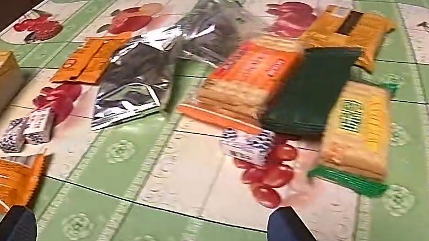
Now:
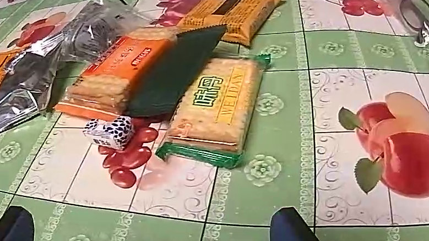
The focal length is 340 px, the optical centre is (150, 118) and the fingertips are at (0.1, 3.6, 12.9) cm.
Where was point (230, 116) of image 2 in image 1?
[376, 145]
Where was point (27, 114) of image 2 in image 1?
[142, 111]
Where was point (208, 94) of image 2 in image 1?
[353, 119]
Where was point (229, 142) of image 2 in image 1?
[378, 172]
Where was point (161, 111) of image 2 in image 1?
[308, 131]
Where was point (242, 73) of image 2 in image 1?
[379, 101]
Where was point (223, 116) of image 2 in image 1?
[369, 144]
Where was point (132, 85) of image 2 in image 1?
[271, 97]
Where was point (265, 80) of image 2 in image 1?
[390, 109]
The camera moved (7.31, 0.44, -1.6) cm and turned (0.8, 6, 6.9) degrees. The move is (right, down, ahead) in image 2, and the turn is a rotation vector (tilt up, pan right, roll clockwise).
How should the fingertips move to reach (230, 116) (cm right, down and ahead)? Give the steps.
Match in image 1: (376, 145)
Lens distortion: too large to triangulate
Depth by eye ≈ 20.6 cm
Right of the camera ≈ 5.0 cm
Down from the camera ≈ -0.1 cm
From the fingertips = (right, down, depth) - fingertips = (5.0, -0.1, 20.6) - (0.1, 3.6, 12.9) = (4.9, -3.7, 7.7) cm
Between the fingers? no
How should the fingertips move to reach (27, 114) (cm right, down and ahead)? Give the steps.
Match in image 1: (142, 111)
Lens distortion: too large to triangulate
Depth by eye ≈ 28.7 cm
Right of the camera ≈ -10.8 cm
Down from the camera ≈ -0.3 cm
From the fingertips = (right, down, depth) - fingertips = (-10.8, -0.3, 28.7) - (0.1, 3.6, 12.9) = (-10.9, -3.9, 15.8) cm
Between the fingers? no
